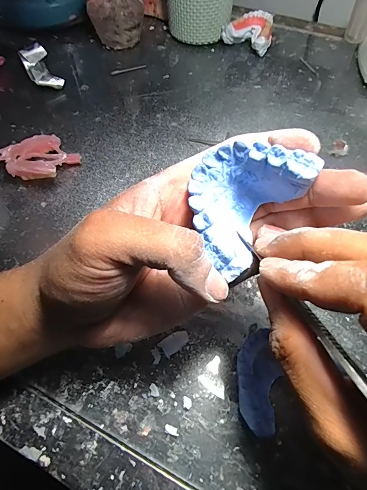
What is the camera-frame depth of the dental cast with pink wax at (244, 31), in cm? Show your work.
Edge pixels: (221, 35), (272, 35)
Real size parallel to the image plane ≈ 7.0 cm
Size in pixels = 272 − 221 = 51 px
Focal length ≈ 310 px
Depth = focal length × real size ÷ size in pixels = 310 × 7.0 ÷ 51 = 42.5 cm
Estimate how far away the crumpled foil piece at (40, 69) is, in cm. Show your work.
Edge pixels: (32, 43), (61, 89)
Real size parallel to the image plane ≈ 6.7 cm
Size in pixels = √((61 − 32)² + (89 − 43)²) = 54 px
Depth = focal length × real size ÷ size in pixels = 310 × 6.7 ÷ 54 = 38.5 cm
